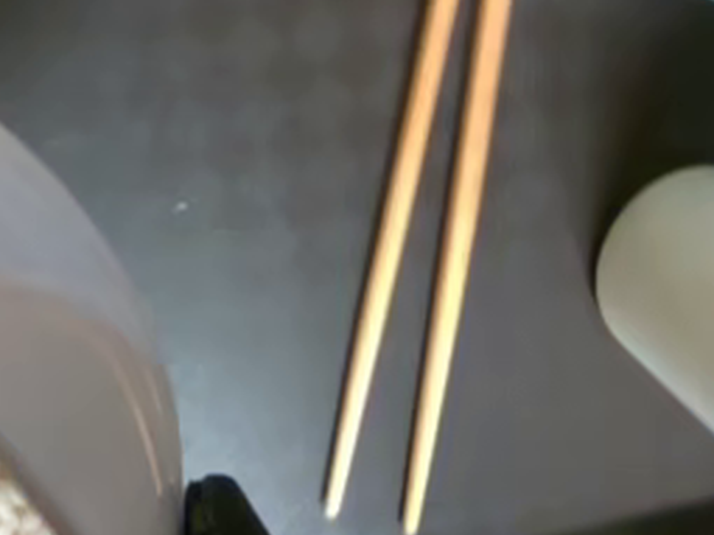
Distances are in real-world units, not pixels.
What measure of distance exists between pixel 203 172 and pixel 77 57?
43 millimetres

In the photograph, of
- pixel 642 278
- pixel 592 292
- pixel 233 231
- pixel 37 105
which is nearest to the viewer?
pixel 37 105

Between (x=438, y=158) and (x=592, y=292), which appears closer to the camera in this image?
(x=438, y=158)

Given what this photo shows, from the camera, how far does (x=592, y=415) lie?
29.9 cm

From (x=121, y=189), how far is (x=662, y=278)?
0.14 meters

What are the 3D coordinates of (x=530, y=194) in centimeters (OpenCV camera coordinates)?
(4.6, -2.1, 26.6)

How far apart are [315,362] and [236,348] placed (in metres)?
0.02

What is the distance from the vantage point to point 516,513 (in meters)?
0.30

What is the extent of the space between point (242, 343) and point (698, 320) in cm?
11.1

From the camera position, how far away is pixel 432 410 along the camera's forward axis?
27.6 cm

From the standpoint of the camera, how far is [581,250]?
279 mm

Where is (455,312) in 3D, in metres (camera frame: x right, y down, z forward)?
(0.025, 0.012, 0.266)

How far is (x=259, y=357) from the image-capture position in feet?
0.83

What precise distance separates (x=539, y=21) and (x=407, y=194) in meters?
0.06

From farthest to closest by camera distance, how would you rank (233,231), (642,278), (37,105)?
(642,278) > (233,231) > (37,105)

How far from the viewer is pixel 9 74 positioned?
20.4 centimetres

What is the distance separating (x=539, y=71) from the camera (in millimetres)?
255

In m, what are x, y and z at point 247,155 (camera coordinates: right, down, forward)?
(-0.028, -0.029, 0.233)

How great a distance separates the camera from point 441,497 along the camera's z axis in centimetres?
28.9

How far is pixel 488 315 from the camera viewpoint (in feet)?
0.90

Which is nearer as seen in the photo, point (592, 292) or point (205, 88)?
point (205, 88)
